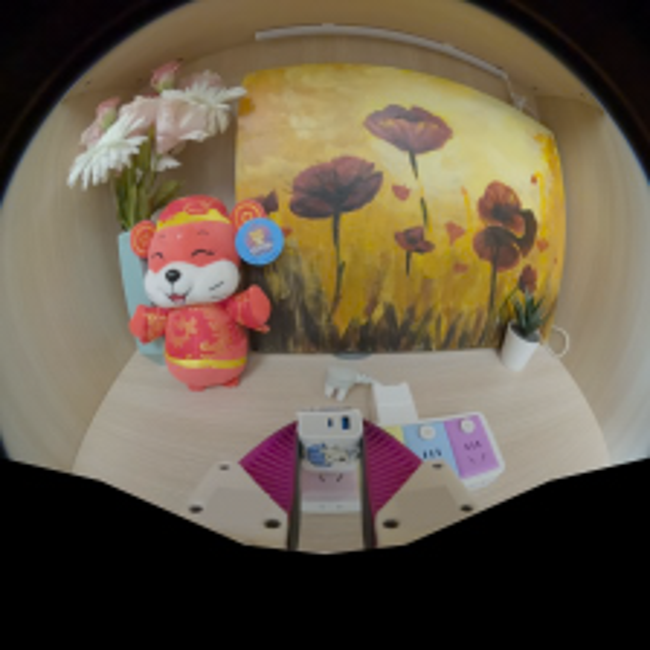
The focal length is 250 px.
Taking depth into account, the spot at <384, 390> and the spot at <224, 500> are twenty centimetres apart.
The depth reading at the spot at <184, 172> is twenty-seven centimetres.
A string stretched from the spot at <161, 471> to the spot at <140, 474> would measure three centimetres.
